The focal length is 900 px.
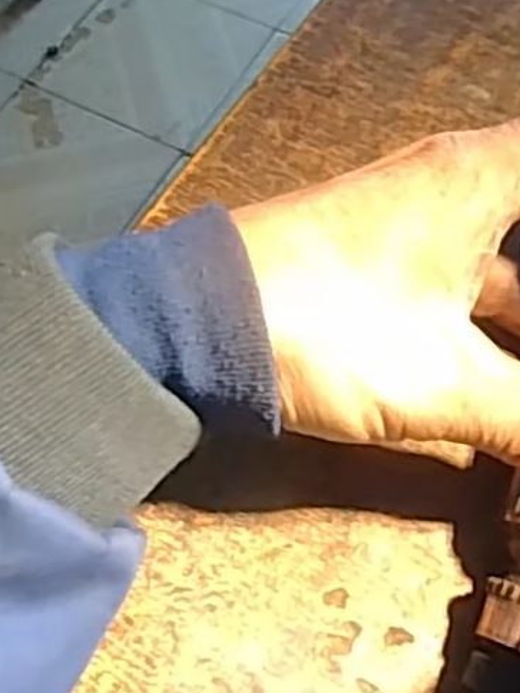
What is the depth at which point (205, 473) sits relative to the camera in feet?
0.894

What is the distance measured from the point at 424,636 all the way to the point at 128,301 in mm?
127

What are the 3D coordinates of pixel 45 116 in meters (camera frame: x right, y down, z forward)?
(-0.322, -0.344, 1.299)

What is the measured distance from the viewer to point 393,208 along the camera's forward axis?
0.715 ft

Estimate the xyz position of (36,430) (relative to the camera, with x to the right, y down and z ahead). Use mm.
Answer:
(-50, 18, 198)

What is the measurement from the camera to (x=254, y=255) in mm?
208

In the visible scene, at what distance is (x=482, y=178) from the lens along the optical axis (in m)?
0.222

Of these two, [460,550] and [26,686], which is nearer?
[26,686]

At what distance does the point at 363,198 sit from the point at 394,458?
0.300 feet

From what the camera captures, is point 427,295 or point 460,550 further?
point 460,550

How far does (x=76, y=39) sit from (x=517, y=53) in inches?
45.78

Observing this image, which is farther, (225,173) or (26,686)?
(225,173)

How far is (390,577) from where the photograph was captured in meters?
0.263

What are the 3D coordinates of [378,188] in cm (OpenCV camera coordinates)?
(2.9, -3.9, 22.1)

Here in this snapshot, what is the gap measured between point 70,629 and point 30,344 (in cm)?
7.2

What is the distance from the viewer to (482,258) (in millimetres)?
226

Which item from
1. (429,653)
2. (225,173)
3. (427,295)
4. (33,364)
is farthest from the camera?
(225,173)

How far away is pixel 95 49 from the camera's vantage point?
54.03 inches

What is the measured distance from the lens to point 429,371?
0.209 meters

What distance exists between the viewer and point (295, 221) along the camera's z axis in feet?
0.711

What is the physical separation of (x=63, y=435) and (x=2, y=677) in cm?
5.9

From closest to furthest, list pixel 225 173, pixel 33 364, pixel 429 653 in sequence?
pixel 33 364, pixel 429 653, pixel 225 173

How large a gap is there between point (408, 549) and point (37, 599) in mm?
108
